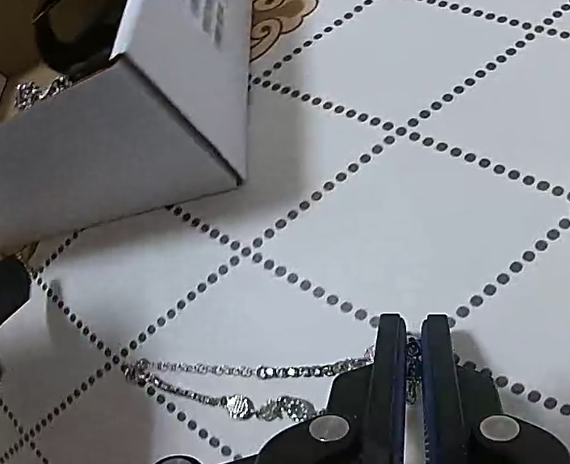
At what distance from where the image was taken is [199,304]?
0.531 ft

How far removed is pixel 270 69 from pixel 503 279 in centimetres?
11.6

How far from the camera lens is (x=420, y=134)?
151 mm

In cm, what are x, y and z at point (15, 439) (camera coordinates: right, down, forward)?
(-12.0, 8.6, 17.7)

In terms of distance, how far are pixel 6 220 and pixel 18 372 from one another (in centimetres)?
6.2

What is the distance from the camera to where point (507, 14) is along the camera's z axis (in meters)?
0.154

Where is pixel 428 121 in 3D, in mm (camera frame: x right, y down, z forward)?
(45, -35, 152)

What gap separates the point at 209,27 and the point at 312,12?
5.2 cm

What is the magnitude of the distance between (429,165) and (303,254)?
47 mm

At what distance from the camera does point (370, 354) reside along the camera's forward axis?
0.134m

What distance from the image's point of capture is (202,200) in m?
0.176

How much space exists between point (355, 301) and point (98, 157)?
9.0 cm

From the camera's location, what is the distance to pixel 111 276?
7.11 inches

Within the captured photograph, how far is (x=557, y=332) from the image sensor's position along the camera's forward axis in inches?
4.56

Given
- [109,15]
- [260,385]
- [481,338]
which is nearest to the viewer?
[481,338]

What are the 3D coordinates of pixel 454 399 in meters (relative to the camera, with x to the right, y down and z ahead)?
(0.028, 0.030, 0.079)

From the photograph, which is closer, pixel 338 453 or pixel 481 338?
pixel 338 453

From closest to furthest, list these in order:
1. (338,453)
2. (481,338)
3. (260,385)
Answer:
1. (338,453)
2. (481,338)
3. (260,385)

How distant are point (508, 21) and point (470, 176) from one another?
64 mm

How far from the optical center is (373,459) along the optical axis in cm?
7.0

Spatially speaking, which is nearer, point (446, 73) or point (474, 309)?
point (474, 309)

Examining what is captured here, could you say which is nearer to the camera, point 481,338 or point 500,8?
point 481,338

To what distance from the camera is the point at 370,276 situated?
14.3 centimetres
